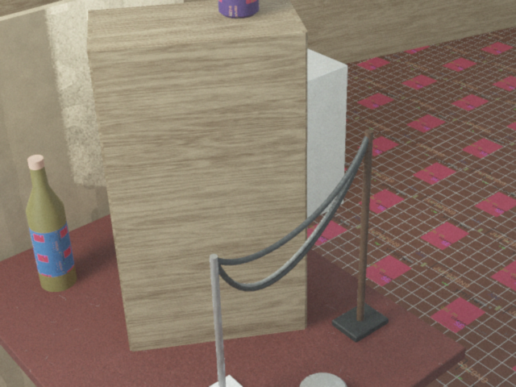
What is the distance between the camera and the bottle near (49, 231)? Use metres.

1.70 m

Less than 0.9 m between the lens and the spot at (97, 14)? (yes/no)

no

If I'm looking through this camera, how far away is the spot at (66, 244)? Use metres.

1.75 m

